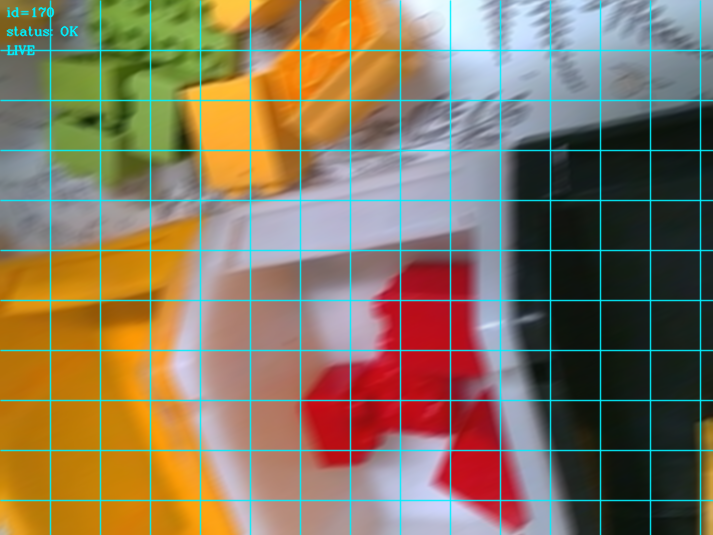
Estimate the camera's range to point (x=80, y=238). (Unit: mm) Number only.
349
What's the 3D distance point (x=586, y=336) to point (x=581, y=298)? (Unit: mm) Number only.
13
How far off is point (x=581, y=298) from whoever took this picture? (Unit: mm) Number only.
233
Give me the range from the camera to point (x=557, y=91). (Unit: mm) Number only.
239
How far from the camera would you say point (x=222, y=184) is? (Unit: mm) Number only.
268
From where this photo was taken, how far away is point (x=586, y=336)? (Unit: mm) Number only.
234
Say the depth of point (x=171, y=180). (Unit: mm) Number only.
316
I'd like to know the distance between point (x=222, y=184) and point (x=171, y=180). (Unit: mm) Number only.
57
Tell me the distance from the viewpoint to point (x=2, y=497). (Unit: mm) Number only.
313
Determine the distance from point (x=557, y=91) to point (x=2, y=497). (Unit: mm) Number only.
279
